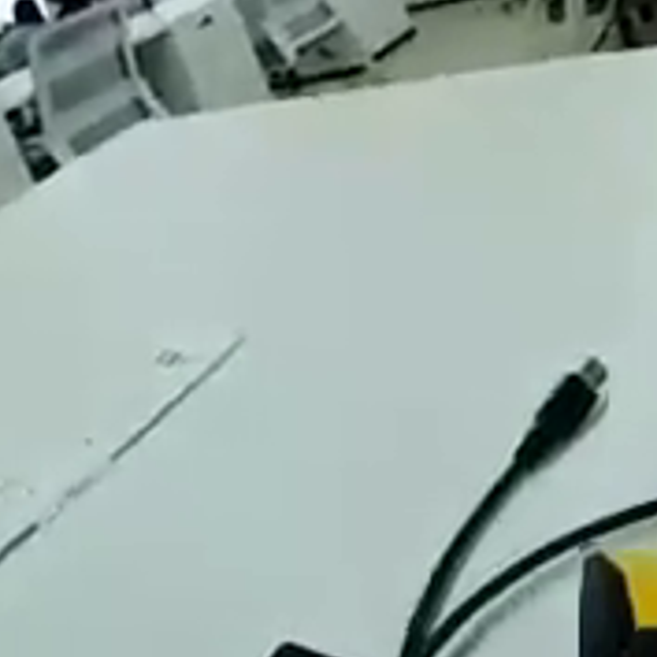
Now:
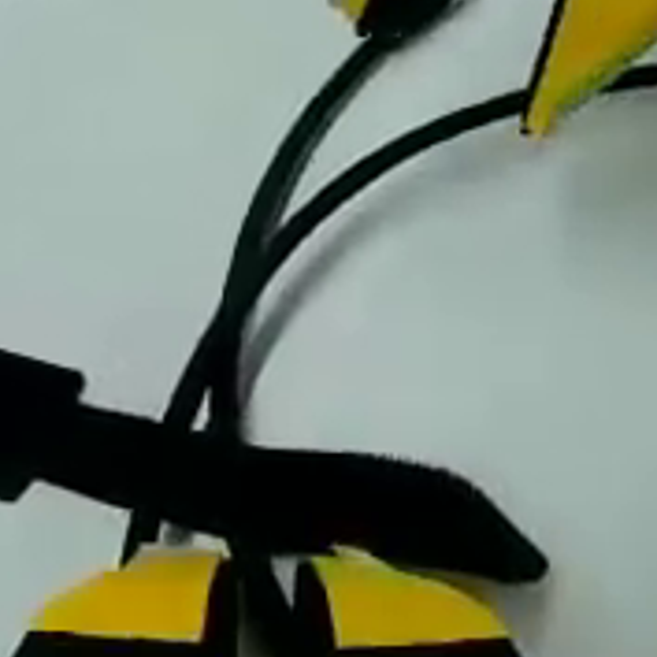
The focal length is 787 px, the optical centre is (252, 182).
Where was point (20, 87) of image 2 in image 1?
[335, 430]
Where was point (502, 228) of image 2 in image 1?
out of view
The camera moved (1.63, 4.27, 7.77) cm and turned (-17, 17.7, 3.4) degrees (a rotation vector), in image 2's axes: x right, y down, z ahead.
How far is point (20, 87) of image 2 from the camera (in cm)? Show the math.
Match in image 1: (335, 430)
Lens distortion: too large to triangulate
Depth by eye ≈ 27.6 cm
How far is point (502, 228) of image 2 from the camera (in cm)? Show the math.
Match in image 1: out of view, so can't triangulate
Depth by eye ≈ 16.8 cm
